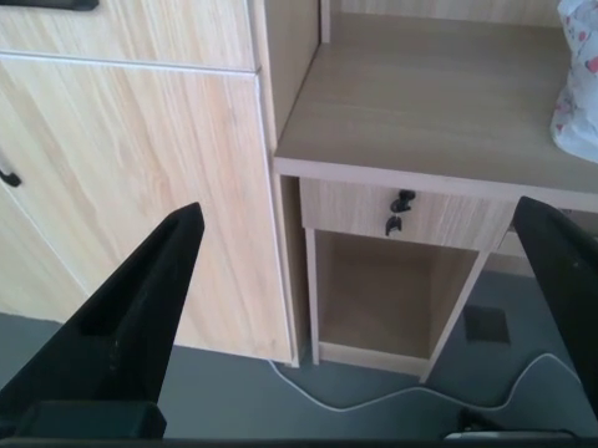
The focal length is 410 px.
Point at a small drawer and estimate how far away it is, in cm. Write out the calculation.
Position in the image: (450, 222)
Opposite edges: (301, 203), (505, 227)
Span in the image = √((505 - 301)² + (227 - 203)²) = 205 px
Actual span ≈ 28.5 cm
Distance from the camera = focal length · actual span / span in the image = 410 · 28.5 / 205 = 57.0 cm
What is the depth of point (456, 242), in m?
0.593
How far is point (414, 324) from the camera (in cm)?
99.0
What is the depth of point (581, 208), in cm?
49.2
